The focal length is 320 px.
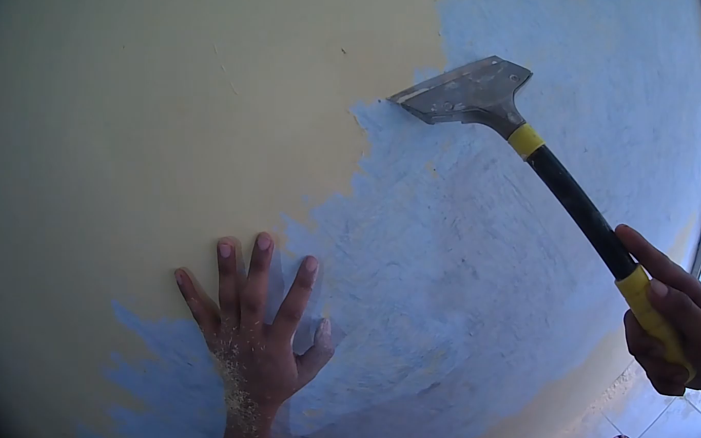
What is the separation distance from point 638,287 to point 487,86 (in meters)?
0.180

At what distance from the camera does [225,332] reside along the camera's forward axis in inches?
9.51

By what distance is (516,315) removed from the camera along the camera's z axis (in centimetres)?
36.1

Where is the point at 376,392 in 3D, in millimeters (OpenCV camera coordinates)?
(22, 220, 358)

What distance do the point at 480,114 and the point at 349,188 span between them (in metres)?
0.110

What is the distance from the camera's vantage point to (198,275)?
0.242 metres

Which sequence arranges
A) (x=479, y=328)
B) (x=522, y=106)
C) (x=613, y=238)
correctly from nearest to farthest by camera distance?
(x=613, y=238) < (x=522, y=106) < (x=479, y=328)

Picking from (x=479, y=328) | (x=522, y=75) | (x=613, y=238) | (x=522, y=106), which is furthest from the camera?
(x=479, y=328)

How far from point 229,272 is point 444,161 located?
0.640ft

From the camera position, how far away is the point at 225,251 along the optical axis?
226mm

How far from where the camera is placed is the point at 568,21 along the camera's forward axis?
210 millimetres

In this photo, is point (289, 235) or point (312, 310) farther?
point (312, 310)

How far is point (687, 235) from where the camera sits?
0.521m

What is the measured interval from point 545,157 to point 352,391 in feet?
1.086

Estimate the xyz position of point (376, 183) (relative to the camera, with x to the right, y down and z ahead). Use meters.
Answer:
(0.020, -0.027, 0.241)

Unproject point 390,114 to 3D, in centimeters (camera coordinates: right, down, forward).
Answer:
(2.7, -7.7, 22.1)

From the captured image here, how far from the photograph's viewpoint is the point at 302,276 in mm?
245

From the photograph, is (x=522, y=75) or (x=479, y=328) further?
(x=479, y=328)

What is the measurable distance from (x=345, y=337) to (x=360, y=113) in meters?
0.212

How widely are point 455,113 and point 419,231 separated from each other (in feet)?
0.359

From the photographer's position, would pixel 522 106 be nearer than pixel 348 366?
Yes

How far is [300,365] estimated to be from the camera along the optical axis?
0.266 m

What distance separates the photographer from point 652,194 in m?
0.359
